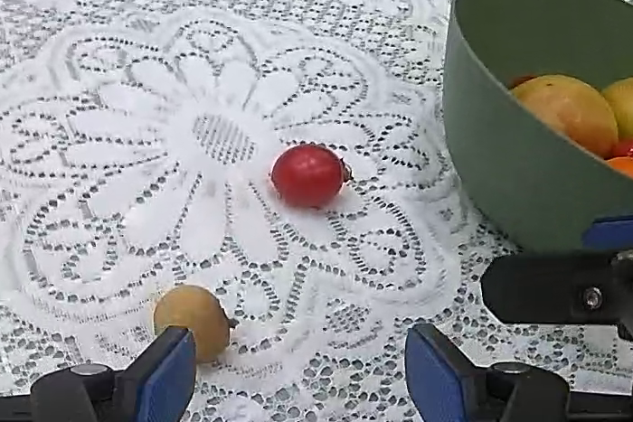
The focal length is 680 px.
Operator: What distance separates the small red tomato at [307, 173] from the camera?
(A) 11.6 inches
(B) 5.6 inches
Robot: A
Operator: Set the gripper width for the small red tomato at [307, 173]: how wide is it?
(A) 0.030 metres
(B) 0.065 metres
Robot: A
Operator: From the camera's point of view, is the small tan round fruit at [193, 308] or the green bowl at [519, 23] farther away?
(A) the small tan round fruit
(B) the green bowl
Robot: B
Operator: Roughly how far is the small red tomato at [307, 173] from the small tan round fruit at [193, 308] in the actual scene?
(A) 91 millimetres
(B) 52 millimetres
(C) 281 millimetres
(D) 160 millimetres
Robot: A
